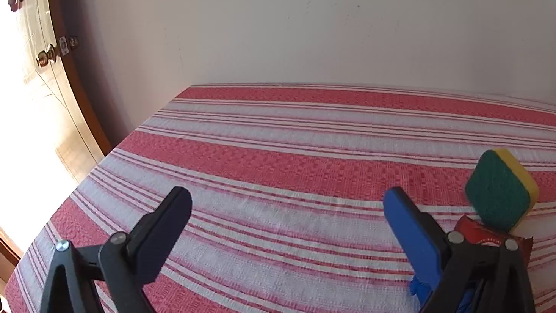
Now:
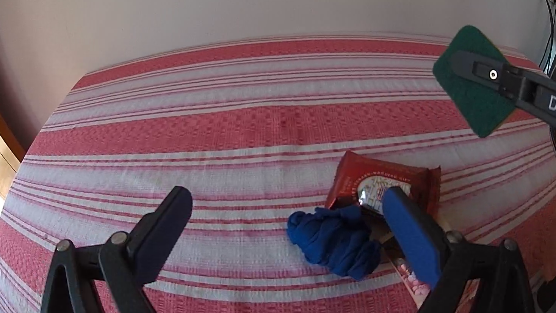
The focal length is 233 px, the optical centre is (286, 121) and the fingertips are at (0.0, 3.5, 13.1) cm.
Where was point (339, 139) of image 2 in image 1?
[456, 203]
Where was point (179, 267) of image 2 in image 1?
[298, 305]
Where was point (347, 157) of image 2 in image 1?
[462, 221]
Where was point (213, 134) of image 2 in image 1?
[345, 182]
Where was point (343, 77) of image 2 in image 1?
[458, 140]
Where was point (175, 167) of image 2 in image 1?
[304, 207]
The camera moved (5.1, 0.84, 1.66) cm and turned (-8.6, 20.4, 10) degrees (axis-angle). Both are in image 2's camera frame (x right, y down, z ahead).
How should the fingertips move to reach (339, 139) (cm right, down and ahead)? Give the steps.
Match in image 1: (456, 203)
Lens distortion: too large to triangulate
Estimated depth ~ 19.7 cm
Right of the camera = (x - centre x) * depth / focal length = (339 - 286) * 19.7 / 233 = 4.5 cm
Down from the camera = (y - centre y) * depth / focal length = (139 - 121) * 19.7 / 233 = 1.5 cm
From the fingertips = (right, down, depth) - fingertips = (4.5, 1.5, 19.7) - (0.0, 3.5, 13.1) = (4.5, -2.0, 6.6) cm
Is that point where the fingertips would close? no
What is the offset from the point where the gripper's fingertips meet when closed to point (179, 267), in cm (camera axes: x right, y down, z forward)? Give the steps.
Match in image 1: (298, 305)
Lens distortion: too large to triangulate
Estimated depth ~ 11.6 cm
Right of the camera ~ -6.8 cm
Down from the camera ~ 9.4 cm
From the fingertips = (right, down, depth) - fingertips = (-6.8, 9.4, 11.6) - (0.0, 3.5, 13.1) = (-6.8, 5.9, -1.5) cm
Is that point where the fingertips would close? no
